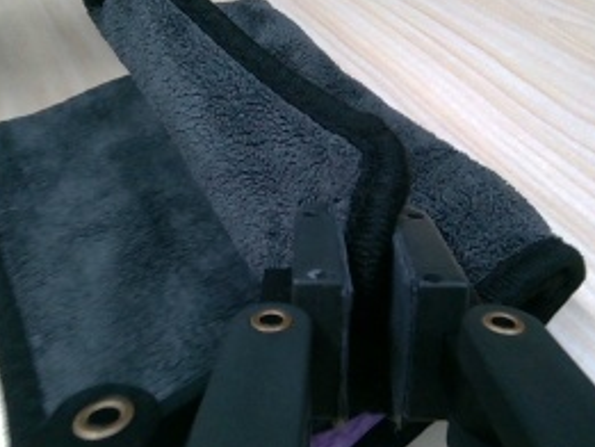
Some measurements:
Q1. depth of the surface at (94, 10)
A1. Roughly 19.4 centimetres.

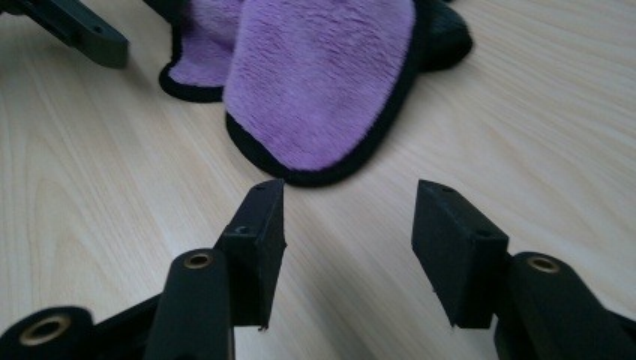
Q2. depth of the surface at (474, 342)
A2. Roughly 10.9 centimetres.

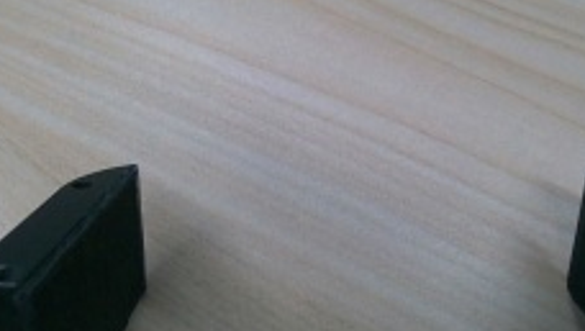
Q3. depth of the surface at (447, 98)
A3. Roughly 12.2 centimetres.

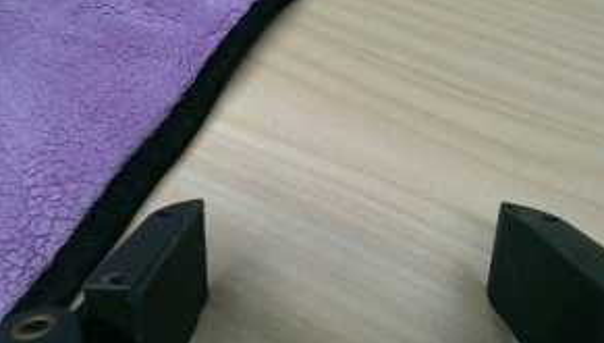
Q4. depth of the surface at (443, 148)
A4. Roughly 12.7 centimetres.

